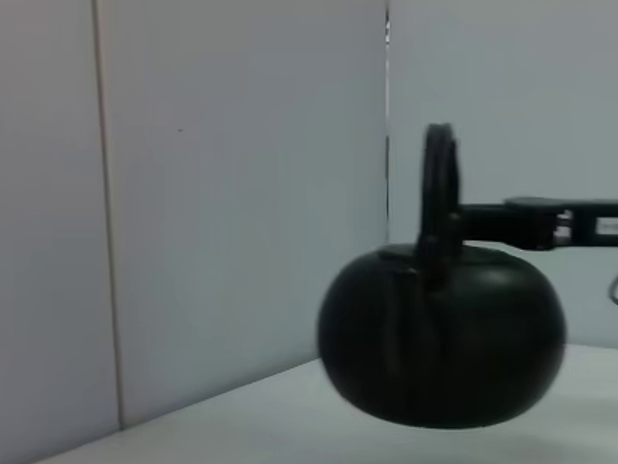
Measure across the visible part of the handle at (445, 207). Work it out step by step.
Real size: about 1.8 cm
Opposite edges: (422, 205), (460, 209)
Apparent size = sqrt((460 - 422)^2 + (209 - 205)^2) = 38 px
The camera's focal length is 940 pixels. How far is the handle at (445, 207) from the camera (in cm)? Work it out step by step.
Depth = focal length * real size / apparent size = 940 * 1.8 / 38 = 44.5 cm
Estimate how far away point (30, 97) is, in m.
0.577
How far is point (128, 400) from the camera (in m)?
0.677
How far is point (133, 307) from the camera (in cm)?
67.0
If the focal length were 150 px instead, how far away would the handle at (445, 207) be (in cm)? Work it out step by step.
Depth = focal length * real size / apparent size = 150 * 1.8 / 38 = 7.1 cm
